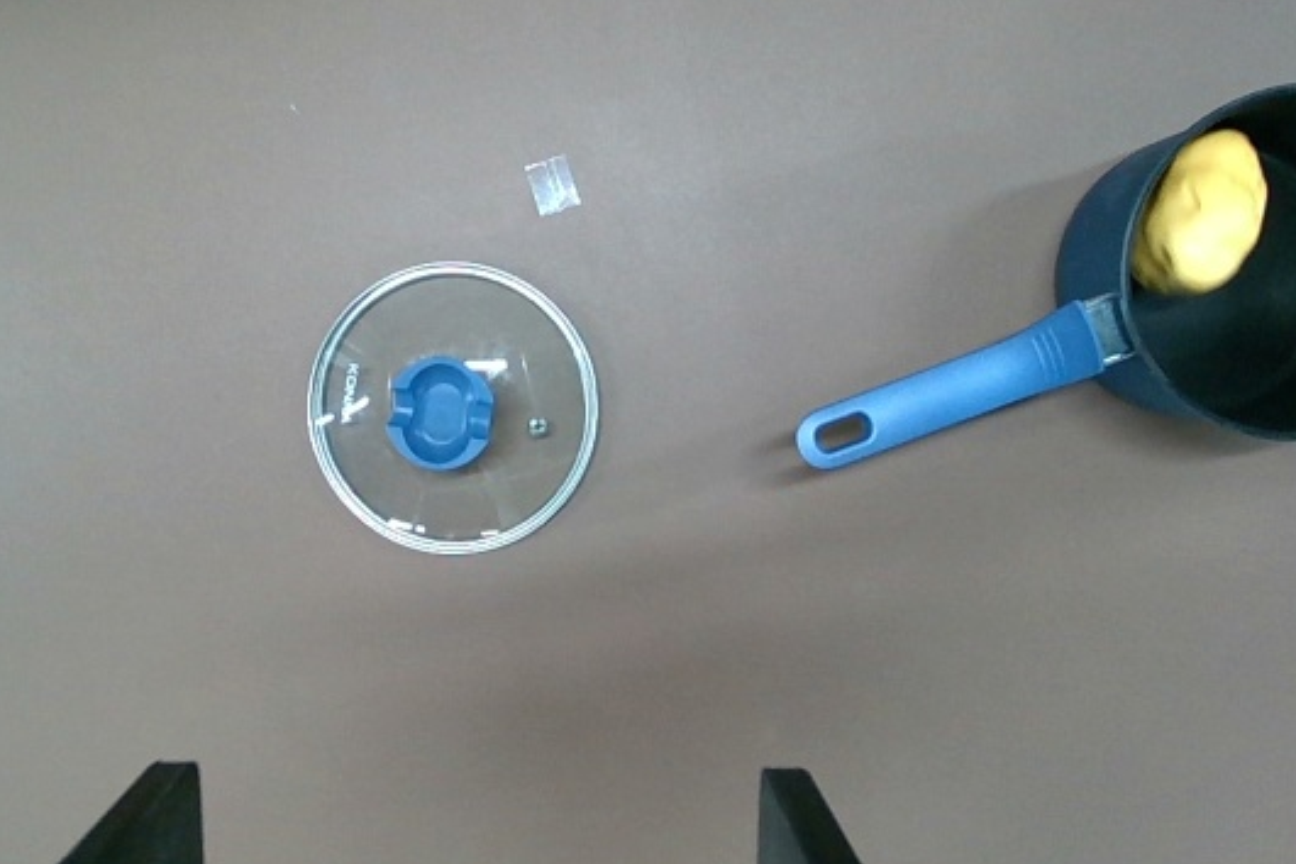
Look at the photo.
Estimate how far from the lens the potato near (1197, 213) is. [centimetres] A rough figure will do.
46 cm

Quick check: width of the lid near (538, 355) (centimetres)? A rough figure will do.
17 cm

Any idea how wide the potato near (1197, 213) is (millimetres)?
53 mm

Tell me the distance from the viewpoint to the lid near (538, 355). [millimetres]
553 mm

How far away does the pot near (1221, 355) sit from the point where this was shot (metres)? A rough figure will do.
0.52 m

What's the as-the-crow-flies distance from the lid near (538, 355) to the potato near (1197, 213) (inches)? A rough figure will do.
14 in

